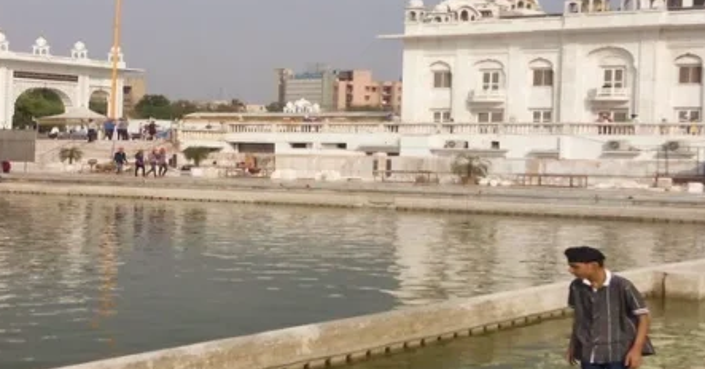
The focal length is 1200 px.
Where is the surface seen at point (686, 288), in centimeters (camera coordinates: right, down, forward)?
(469, 146, 1727)

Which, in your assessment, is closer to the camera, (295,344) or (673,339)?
(295,344)

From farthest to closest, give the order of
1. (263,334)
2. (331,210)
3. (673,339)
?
(331,210) → (673,339) → (263,334)

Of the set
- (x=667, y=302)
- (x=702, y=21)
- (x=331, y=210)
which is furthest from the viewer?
(x=702, y=21)

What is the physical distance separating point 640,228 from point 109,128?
34.6m

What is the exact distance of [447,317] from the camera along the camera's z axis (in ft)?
43.9

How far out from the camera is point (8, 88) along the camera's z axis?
249 feet

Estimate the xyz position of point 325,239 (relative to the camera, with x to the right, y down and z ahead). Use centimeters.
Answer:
(-58, 116, 2552)

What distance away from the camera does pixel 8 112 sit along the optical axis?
76185 mm

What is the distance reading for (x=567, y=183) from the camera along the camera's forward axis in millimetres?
43373

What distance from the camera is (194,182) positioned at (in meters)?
42.4

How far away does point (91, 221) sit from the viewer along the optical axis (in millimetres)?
28844

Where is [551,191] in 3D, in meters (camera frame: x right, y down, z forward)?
(6.39, 0.22, 39.24)

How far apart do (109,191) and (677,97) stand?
28.5m

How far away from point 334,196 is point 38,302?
71.0ft

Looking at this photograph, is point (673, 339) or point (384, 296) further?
point (384, 296)

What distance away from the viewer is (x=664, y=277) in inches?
683

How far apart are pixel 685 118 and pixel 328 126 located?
53.4ft

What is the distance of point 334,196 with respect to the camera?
3662cm

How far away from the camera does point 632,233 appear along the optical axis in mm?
29260

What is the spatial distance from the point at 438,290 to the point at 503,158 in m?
30.9

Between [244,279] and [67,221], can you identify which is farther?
[67,221]

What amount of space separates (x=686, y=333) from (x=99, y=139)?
46.7 metres
